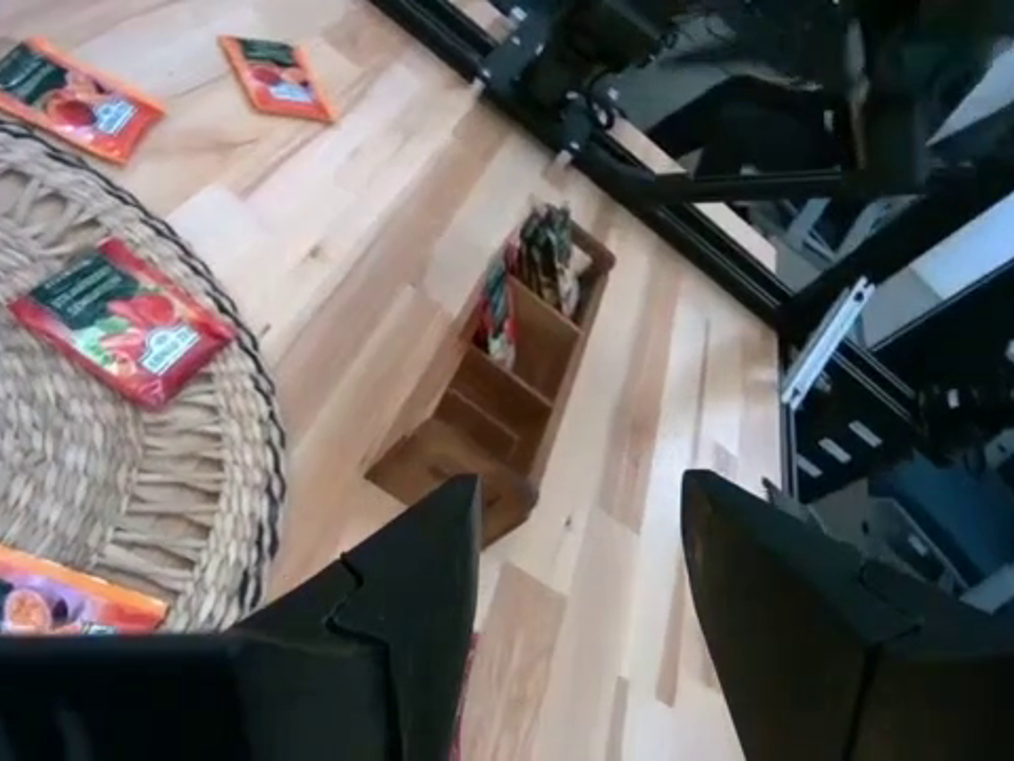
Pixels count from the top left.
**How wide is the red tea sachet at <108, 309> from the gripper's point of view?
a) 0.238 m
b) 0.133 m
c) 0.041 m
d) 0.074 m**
d) 0.074 m

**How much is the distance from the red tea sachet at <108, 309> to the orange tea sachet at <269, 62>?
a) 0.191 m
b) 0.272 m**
b) 0.272 m

